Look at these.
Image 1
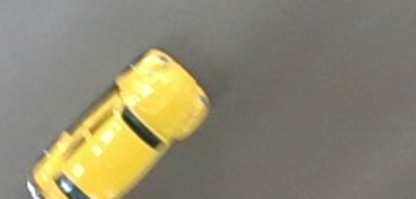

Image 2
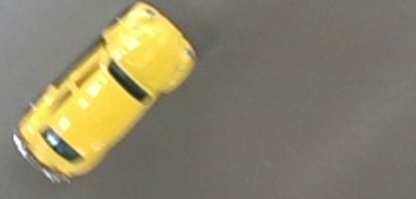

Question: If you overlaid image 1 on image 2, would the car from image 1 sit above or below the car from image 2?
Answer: below

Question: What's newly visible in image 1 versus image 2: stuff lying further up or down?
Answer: up

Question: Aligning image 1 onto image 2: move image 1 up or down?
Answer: up

